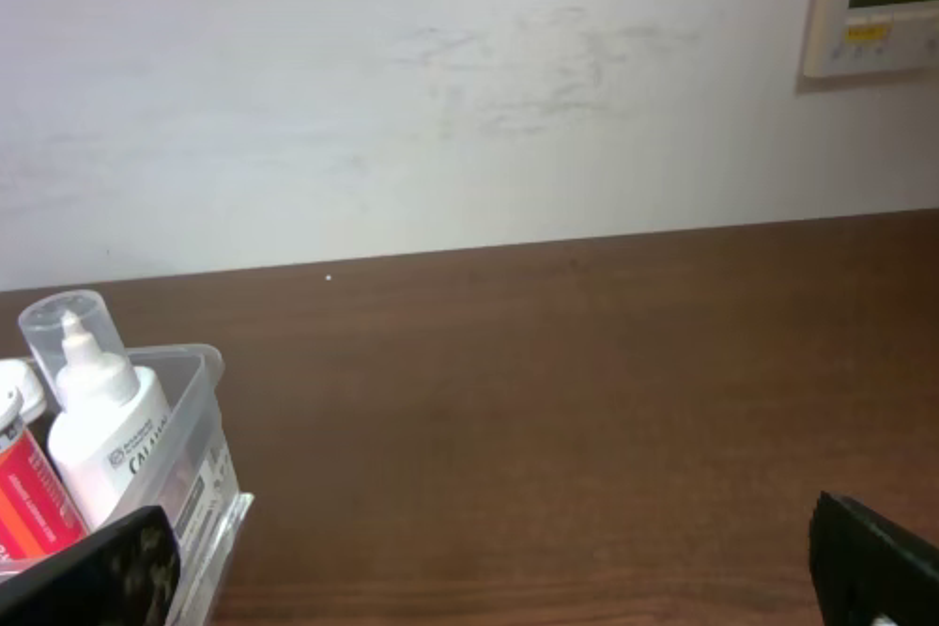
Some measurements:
- How far must I translate sideways so my jaws align with the container at x=186, y=365, in centimetres? Round it.
- Roughly 13 cm to the left for the container at x=186, y=365.
- how far left-right is the white bottle relative to the hand
I need it in centimetres. Round it.
- For the white bottle: 15 cm to the left.
- The gripper must shift which way to line up with the white cap at x=94, y=380, left or right?
- left
- Advance the TCP 7 cm along its approach direction: would it remain short of the white cap at x=94, y=380? Answer yes or no.
- yes
- Would a 30 cm advance of the TCP along its approach vector fall short of the white bottle? Answer yes or no.
- no
